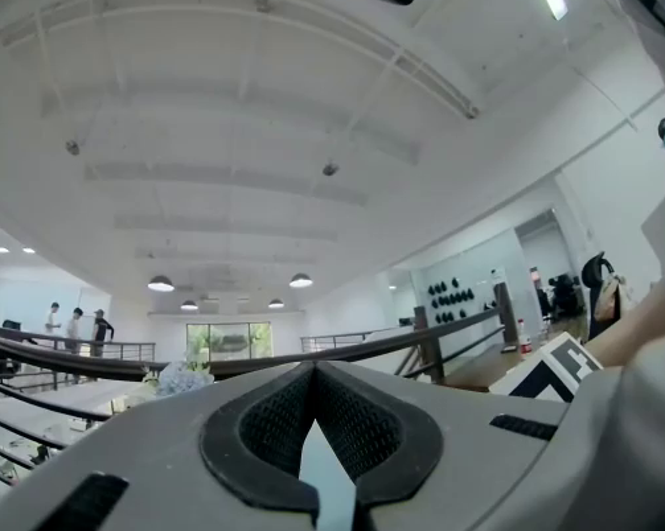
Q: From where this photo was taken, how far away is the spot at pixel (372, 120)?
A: 245.1 cm.
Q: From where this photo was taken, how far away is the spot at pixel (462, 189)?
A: 262.2 cm.
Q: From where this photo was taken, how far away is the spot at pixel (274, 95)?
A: 190.0 cm.
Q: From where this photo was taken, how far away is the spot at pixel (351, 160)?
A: 313.4 cm.
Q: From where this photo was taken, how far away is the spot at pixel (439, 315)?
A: 483.2 cm.
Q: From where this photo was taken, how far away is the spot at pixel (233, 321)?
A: 631.4 cm.
